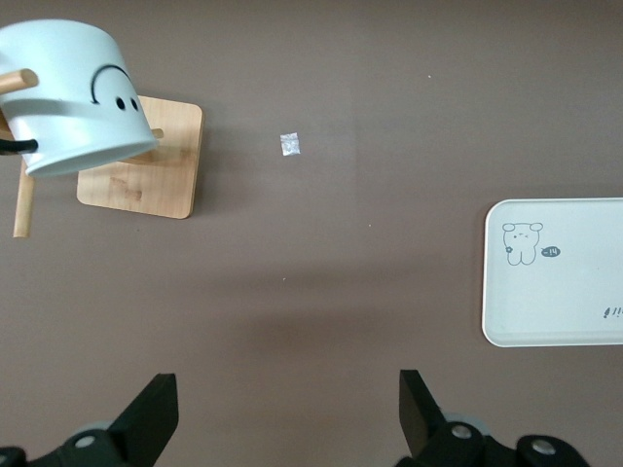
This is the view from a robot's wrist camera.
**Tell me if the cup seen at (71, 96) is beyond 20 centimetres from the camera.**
Yes

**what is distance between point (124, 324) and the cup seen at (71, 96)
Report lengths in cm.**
39.6 centimetres

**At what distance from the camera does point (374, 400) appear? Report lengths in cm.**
57.1 centimetres

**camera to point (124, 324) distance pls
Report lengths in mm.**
554 millimetres

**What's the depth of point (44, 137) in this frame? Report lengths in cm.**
24.9 centimetres

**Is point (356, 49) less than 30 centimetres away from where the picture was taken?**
No

